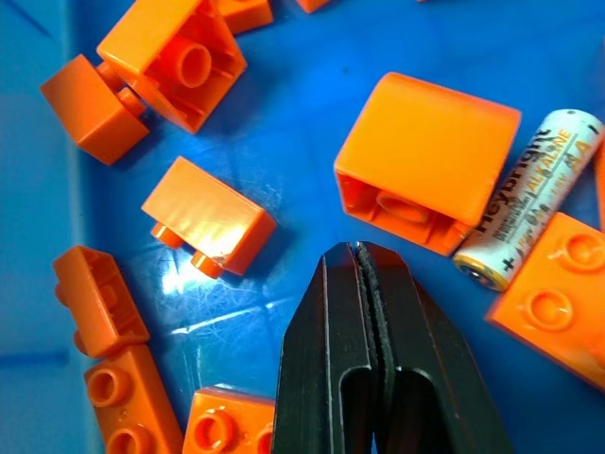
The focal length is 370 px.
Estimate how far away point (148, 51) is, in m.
0.099
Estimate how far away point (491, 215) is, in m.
0.097
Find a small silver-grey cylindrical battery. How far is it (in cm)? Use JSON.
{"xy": [529, 209], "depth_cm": 9.5}
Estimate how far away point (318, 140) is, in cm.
11.9
